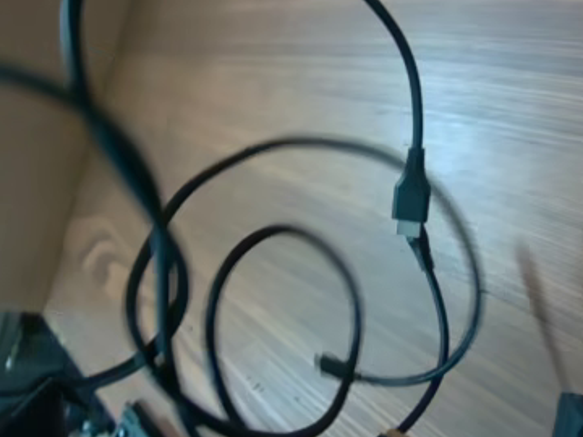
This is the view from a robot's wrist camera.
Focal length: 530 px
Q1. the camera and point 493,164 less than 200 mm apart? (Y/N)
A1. N

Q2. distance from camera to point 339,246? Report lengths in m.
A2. About 0.498 m from the camera.

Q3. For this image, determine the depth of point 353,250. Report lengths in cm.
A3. Close to 48.4 cm.

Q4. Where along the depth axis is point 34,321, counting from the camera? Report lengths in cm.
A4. Roughly 238.5 cm from the viewpoint.

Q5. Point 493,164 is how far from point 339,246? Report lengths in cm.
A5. Just about 16.4 cm.

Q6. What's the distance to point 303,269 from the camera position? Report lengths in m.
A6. Somewhere near 0.528 m.

